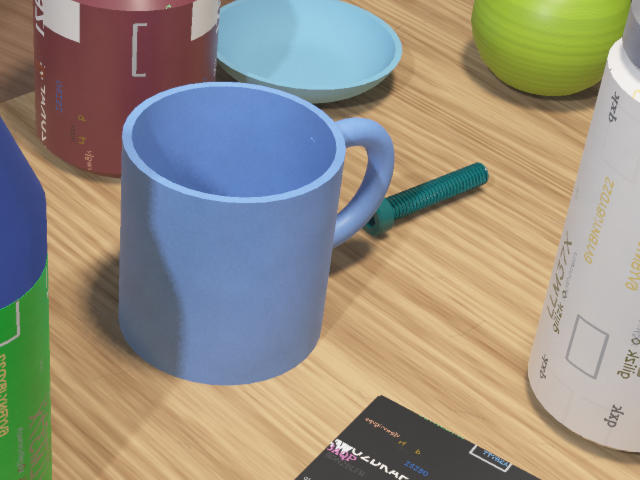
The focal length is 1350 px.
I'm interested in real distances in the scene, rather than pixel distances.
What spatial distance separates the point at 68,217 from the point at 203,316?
0.108 metres

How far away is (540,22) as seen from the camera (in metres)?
0.591

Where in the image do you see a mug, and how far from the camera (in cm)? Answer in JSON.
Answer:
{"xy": [235, 255], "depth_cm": 42.2}

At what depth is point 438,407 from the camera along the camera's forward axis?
45.6 centimetres

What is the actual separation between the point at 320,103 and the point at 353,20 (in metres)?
0.057

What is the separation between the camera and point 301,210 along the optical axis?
0.421 m

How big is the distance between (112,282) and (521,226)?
16.8cm

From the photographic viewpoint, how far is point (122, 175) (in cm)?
43.7

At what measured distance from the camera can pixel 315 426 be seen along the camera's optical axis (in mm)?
443

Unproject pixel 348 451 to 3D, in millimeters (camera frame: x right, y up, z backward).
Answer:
(8, -61, -390)

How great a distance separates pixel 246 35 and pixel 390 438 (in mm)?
290

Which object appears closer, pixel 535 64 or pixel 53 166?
pixel 53 166

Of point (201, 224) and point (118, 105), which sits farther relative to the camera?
point (118, 105)

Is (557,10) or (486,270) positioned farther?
(557,10)

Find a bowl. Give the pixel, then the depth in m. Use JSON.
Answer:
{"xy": [306, 47], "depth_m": 0.641}

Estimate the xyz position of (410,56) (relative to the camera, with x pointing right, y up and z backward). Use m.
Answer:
(0.044, 0.089, -0.653)

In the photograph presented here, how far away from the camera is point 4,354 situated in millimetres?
336

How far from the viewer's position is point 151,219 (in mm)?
424

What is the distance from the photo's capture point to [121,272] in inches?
18.00
